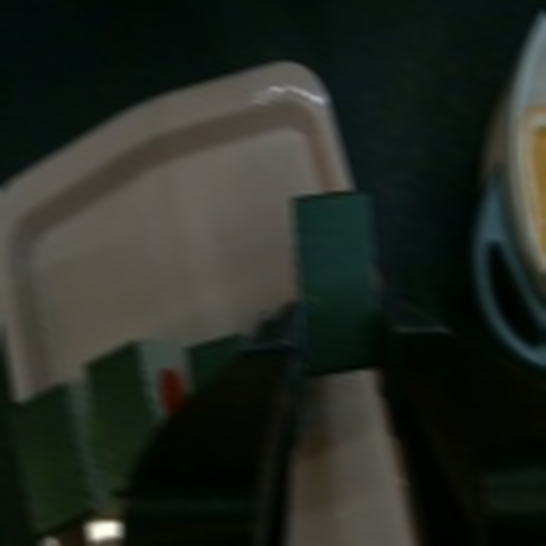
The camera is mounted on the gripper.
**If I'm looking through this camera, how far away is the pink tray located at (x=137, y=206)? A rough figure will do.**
22 centimetres

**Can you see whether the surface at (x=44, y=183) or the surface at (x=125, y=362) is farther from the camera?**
the surface at (x=44, y=183)

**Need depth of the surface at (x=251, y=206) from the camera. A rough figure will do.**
22 centimetres

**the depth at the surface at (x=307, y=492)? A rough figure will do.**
20 centimetres

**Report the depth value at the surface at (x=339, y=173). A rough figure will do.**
21 centimetres

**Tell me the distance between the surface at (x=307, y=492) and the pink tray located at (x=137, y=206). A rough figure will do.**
11 centimetres

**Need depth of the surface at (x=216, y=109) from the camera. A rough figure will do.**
22 centimetres

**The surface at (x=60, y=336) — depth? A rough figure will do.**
22 centimetres

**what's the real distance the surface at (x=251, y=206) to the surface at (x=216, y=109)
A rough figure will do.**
3 centimetres

